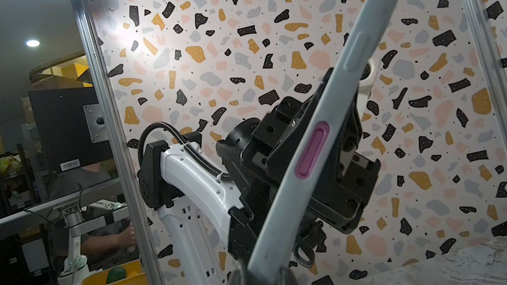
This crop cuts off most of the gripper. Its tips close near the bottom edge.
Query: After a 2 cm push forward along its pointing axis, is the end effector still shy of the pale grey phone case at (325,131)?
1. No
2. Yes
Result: 2. Yes
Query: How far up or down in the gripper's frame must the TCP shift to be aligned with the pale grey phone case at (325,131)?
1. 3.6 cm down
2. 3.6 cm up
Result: 2. 3.6 cm up
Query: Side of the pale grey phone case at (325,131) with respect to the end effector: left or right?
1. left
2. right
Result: 2. right
